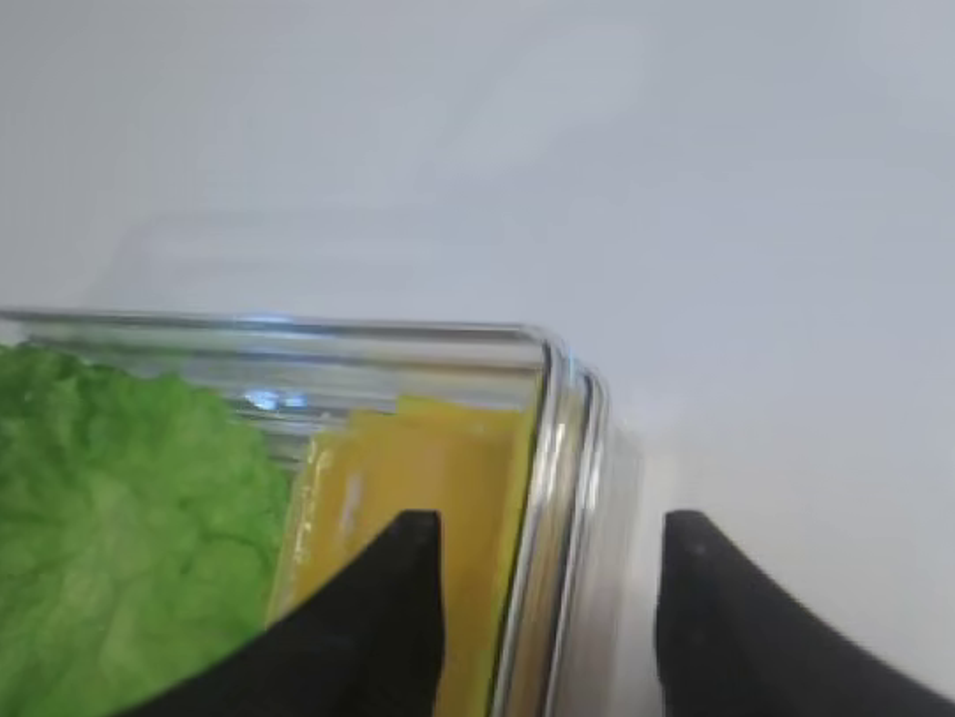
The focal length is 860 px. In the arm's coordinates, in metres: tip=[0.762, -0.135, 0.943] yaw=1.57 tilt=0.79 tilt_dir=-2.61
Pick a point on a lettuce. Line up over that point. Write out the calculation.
Lettuce: at (133, 502)
Going straight down, the gripper lands at: (734, 605)
Error right in the picture ≈ -0.164 m
Error up in the picture ≈ 0.029 m
Picture right, in the arm's axes = (cos(yaw), sin(yaw)) = (cos(1.57), sin(1.57)) = (0.001, 1.000)
Picture up, in the arm's axes = (-sin(yaw), cos(yaw)) = (-1.000, 0.001)
Move = error right × picture right + error up × picture up = -0.164 × (0.001, 1.000) + 0.029 × (-1.000, 0.001) = (-0.029, -0.164) m
New position = tip + move = (0.762, -0.135) + (-0.029, -0.164) = (0.733, -0.299) m
Distance to move = √((-0.029)² + (-0.164)²) = 0.167 m
Lined up before moving (within 0.02 m)? 0.167 ≥ 0.02, so no
